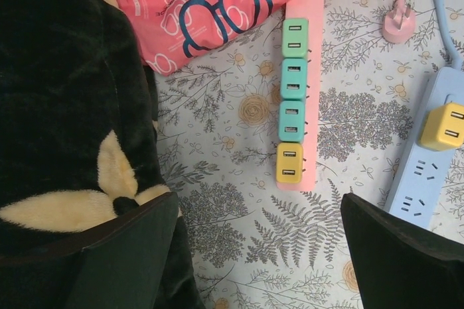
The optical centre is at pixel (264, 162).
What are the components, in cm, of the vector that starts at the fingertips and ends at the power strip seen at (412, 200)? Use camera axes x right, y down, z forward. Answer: (16.3, 2.3, 15.9)
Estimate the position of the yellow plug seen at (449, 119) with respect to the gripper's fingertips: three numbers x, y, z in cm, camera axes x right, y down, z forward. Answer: (17.6, -5.9, 11.6)
